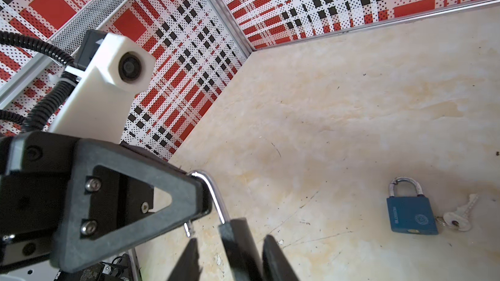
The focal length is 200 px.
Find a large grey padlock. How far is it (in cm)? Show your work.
Position in the image: (239, 246)
Endpoints: (219, 233), (246, 222)
Size in the image = sqrt((246 - 219)^2 + (233 - 222)^2) = 29 px
Physical size: about 1.3 cm
Depth = focal length * physical size / size in the image = 200 * 1.3 / 29 = 9.0 cm
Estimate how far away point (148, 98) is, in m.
0.697
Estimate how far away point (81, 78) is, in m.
0.136
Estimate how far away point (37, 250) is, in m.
0.109
